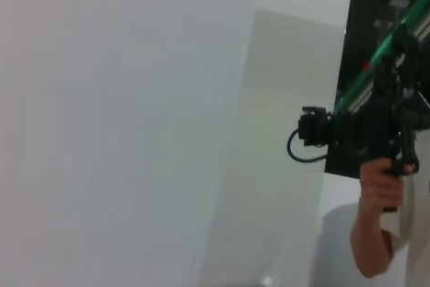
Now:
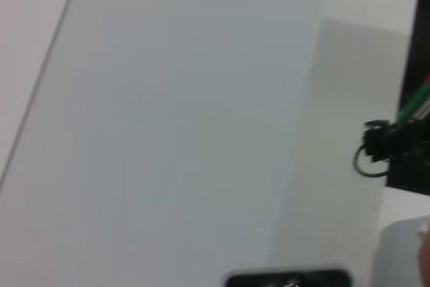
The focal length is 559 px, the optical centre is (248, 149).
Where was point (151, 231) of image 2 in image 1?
[85, 225]
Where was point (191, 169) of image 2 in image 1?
[126, 161]
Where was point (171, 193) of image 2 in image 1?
[106, 186]
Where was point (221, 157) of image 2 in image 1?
[157, 148]
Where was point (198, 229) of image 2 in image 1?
[134, 221]
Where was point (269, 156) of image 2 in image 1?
[205, 146]
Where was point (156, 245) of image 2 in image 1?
[90, 240]
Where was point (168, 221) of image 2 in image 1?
[103, 214]
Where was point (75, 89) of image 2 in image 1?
[2, 81]
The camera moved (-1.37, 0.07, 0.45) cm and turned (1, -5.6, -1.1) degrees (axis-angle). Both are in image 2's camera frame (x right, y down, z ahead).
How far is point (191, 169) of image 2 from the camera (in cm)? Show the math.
Same point in image 1: (126, 161)
Lens distortion: small
Corrected for the turn = (126, 161) rotated by (-1, 5.6, 1.1) degrees = (182, 169)
Disparity in x = 182 - 191 = -9 px, too small to triangulate
Estimated depth ~ 82.4 cm
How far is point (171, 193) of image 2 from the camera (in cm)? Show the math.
Same point in image 1: (106, 186)
Lens distortion: small
Corrected for the turn = (106, 186) rotated by (-1, 5.6, 1.1) degrees = (162, 193)
Disparity in x = 162 - 171 = -9 px, too small to triangulate
Estimated depth ~ 81.0 cm
